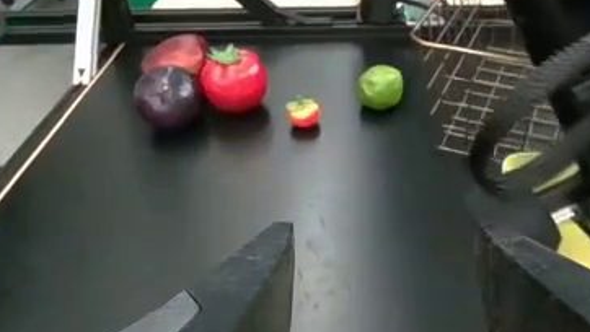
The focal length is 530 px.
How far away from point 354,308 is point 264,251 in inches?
11.93

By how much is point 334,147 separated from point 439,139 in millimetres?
105

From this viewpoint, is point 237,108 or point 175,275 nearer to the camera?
point 175,275

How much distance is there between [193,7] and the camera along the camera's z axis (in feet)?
2.590

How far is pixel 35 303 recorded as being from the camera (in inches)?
16.17

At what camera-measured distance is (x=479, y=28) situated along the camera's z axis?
686mm

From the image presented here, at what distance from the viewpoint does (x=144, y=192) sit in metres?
0.501

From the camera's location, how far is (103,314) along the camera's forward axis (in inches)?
15.58

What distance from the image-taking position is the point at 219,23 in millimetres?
744

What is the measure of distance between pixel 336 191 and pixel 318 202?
21mm

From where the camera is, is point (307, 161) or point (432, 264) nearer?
point (432, 264)

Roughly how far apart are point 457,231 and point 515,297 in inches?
13.94

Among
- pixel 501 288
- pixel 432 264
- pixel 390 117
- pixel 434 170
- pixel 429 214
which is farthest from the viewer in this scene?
pixel 390 117

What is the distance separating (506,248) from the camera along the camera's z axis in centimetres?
8.9

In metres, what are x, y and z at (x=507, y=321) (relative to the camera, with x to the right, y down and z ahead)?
(0.037, 0.027, 0.089)

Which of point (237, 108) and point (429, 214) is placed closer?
point (429, 214)

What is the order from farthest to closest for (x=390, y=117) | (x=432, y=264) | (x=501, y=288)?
(x=390, y=117) → (x=432, y=264) → (x=501, y=288)

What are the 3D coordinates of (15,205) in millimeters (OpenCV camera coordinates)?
(-250, 36, 504)

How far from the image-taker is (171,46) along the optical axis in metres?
0.596

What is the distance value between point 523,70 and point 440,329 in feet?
1.271

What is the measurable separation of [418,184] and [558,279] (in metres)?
0.404

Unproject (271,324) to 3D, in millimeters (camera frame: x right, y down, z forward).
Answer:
(-3, 25, 84)

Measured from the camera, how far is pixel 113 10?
0.728 metres
